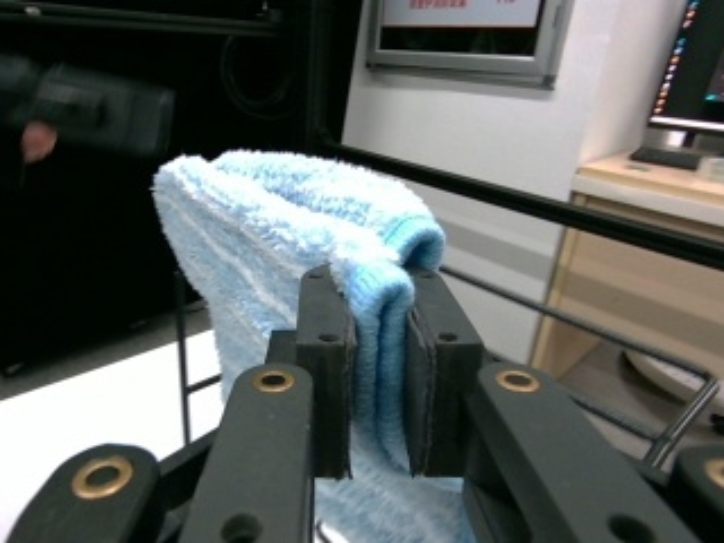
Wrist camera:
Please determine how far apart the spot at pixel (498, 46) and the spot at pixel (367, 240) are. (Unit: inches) About 54.1 inches.
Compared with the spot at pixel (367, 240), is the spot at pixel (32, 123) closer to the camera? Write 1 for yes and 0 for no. 0
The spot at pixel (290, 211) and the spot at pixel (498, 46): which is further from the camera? The spot at pixel (498, 46).
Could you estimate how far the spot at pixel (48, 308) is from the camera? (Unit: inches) About 55.3 inches.
